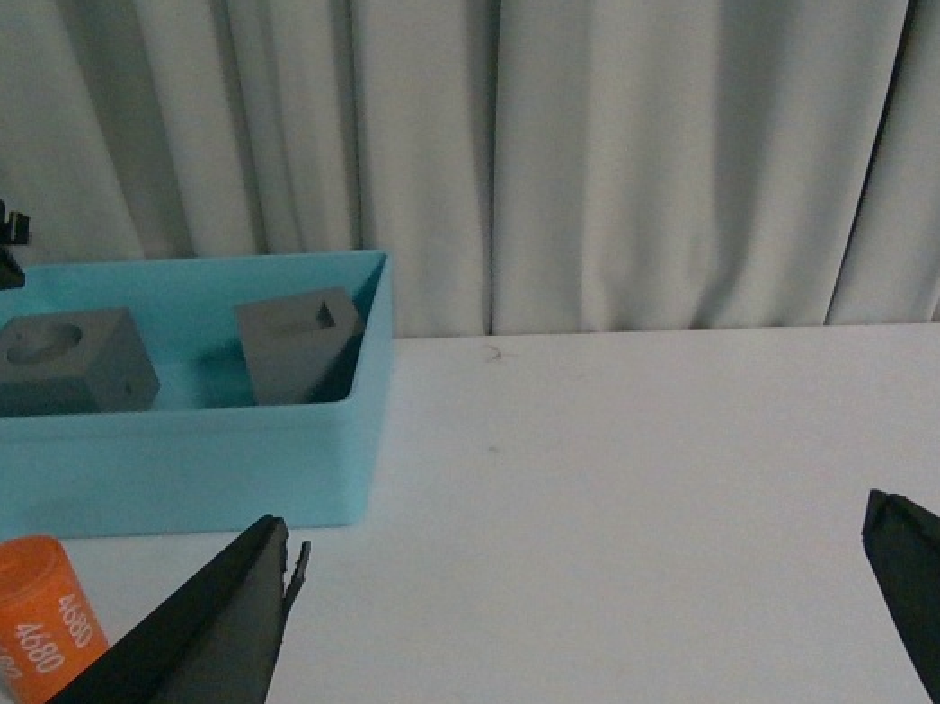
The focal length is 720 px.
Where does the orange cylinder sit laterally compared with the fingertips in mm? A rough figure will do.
226 mm left, roughly.
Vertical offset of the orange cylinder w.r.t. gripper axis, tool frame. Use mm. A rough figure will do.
Go 187 mm down.
